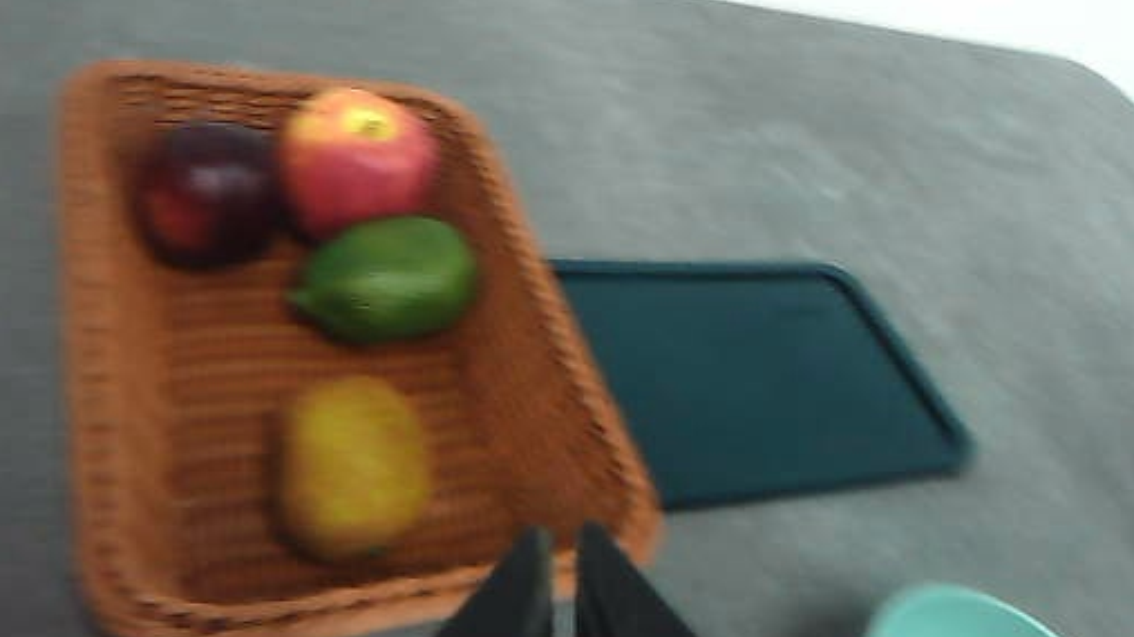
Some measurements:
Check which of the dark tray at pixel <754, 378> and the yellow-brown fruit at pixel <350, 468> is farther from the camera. The dark tray.
